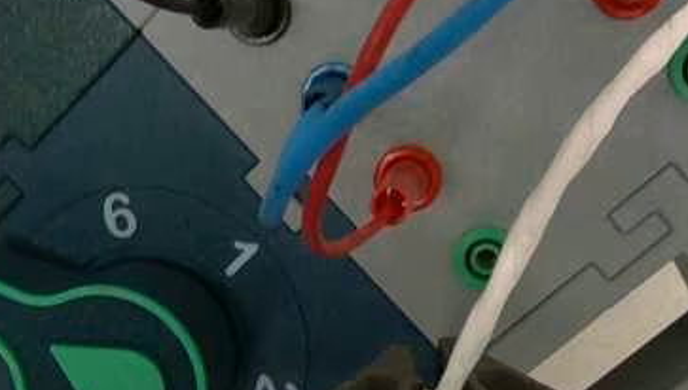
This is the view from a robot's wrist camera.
Check if point (x=165, y=337) is closer to camera than point (x=597, y=356). Yes or no? Answer: yes
Quick one: how much further out is point (x=14, y=67) than point (x=622, y=8)? A rough figure will do. Use a full sentence. Answer: The additional distance from the camera to point (x=14, y=67), beyond point (x=622, y=8), is 26 mm.
Camera-to-point (x=398, y=237) range? A rough figure will do. Use a full sentence. Answer: The camera is separated from point (x=398, y=237) by 171 mm.
How far away does point (x=340, y=264) sit from the point where this was shot? A rough figure will do. Use a full sentence. Answer: The camera sees point (x=340, y=264) at a depth of 174 mm.
Report the depth value at point (x=177, y=120). A rough figure will do. Use a full sentence. Answer: In camera coordinates, point (x=177, y=120) has a depth of 175 mm.
